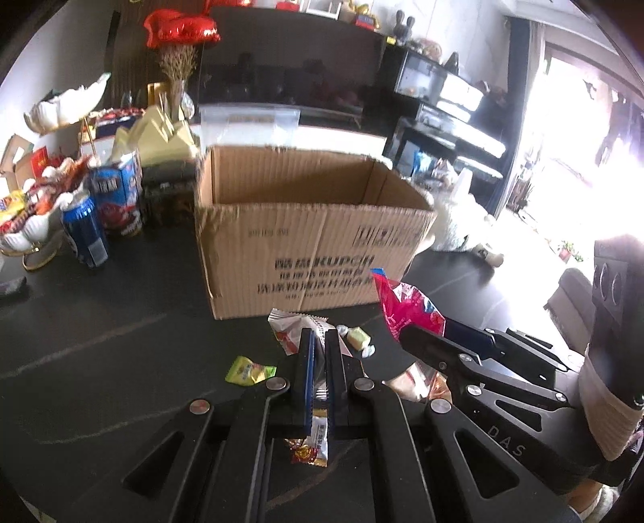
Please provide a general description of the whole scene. Black grippers reach over a dark, veined surface scattered with small, colourful wrapped items near an open cardboard box. A blue can, cartons and a white tiered dish stand to the left, while shelving and a brightly lit opening appear in the background.
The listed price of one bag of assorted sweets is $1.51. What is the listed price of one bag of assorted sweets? The listed price of one bag of assorted sweets is $1.51.
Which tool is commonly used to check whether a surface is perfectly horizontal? A spirit level
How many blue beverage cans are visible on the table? One
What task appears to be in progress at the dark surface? Picking up wrapped snacks
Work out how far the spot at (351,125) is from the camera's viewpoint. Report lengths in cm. 147.0
